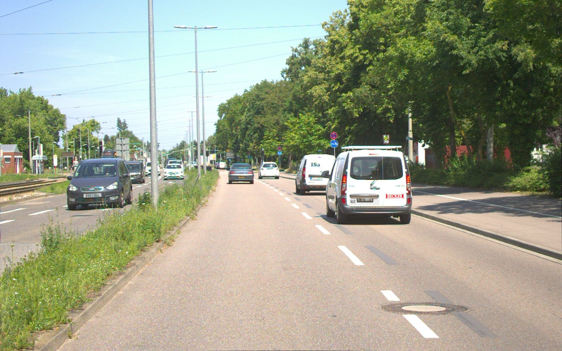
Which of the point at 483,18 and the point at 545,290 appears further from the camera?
the point at 483,18

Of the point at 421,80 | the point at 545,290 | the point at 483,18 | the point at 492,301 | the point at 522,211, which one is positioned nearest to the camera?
the point at 492,301

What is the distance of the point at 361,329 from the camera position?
8972mm

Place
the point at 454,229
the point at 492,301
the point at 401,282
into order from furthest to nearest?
the point at 454,229 > the point at 401,282 > the point at 492,301

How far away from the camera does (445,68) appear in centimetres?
4034

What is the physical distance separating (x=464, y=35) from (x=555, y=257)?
71.6 ft

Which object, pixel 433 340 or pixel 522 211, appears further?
pixel 522 211

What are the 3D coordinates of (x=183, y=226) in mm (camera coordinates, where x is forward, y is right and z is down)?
(21328, -2038, 1156)

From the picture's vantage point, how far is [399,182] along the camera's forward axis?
2278 cm

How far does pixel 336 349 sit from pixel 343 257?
7.63 meters

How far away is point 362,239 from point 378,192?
3.43 metres

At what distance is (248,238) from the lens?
19443mm

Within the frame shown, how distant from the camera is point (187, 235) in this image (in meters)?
20.2

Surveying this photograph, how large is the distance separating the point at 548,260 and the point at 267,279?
4.79m

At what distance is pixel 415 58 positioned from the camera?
48.6 m

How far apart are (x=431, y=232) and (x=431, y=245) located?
350 centimetres

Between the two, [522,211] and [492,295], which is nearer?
[492,295]

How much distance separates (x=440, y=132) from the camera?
5369cm

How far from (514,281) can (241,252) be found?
515 centimetres

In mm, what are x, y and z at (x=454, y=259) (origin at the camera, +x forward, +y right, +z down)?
(15221, 2659, 1322)

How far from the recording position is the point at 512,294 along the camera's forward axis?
11353 millimetres

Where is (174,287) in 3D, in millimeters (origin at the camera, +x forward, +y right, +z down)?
(12031, -1261, 1372)

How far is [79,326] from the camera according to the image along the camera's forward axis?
864 centimetres
